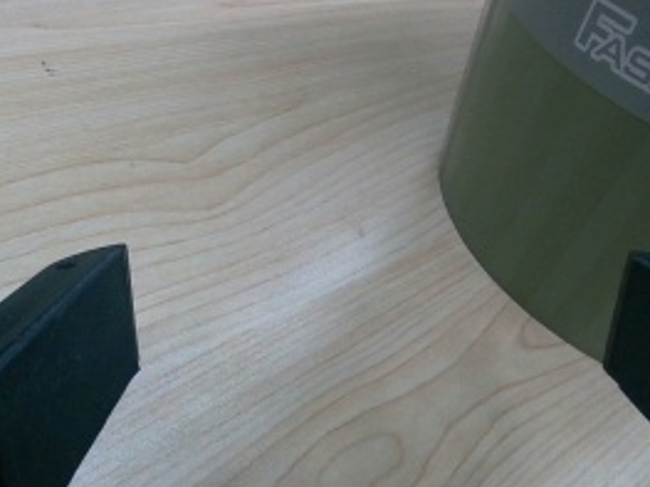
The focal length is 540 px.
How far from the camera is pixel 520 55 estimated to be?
14.2cm

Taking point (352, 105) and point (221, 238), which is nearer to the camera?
point (221, 238)

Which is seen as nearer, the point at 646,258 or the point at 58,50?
the point at 646,258

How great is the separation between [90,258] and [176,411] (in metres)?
0.055

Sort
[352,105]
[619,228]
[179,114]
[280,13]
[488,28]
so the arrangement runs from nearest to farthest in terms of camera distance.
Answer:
[619,228]
[488,28]
[179,114]
[352,105]
[280,13]

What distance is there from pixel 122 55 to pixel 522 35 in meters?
0.166

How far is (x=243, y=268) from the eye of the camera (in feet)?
0.530

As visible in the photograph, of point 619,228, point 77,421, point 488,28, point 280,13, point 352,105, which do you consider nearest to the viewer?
point 77,421

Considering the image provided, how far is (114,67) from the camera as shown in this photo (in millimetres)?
221

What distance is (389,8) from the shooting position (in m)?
0.309

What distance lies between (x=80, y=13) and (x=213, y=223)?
0.147 metres

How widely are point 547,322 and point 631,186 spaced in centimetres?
5.4

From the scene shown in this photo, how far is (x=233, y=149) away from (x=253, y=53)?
7.3cm

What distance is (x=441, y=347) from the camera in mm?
155

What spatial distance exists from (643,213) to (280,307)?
9.6 centimetres

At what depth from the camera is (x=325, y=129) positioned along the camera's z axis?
0.217 m

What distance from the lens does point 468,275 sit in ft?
0.578

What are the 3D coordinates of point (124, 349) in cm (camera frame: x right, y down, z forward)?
(-3.6, 1.9, 9.5)

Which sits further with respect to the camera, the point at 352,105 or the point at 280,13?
the point at 280,13

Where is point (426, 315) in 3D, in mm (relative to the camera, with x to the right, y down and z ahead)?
(30, 22, 162)

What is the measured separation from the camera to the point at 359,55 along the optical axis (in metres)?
0.265

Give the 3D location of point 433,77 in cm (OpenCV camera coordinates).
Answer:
(5.3, -8.1, 26.2)

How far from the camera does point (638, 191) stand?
12.6 cm
